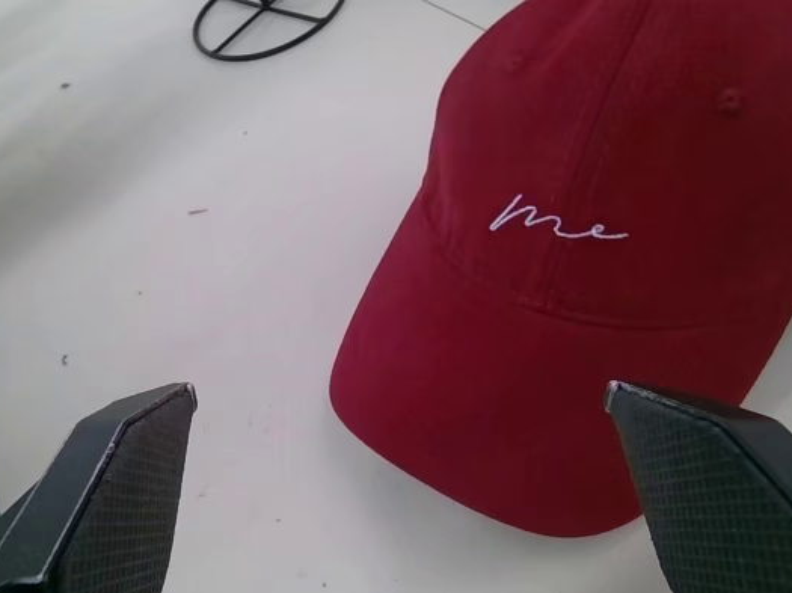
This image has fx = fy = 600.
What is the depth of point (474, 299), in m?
0.21
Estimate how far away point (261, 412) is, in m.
0.27
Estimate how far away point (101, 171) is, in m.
0.40
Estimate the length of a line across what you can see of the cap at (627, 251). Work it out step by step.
True span ≈ 13.5 cm
Edge pixels: (427, 171), (790, 316)
Span in pixels = sqrt((790 - 427)^2 + (316 - 171)^2) = 391 px
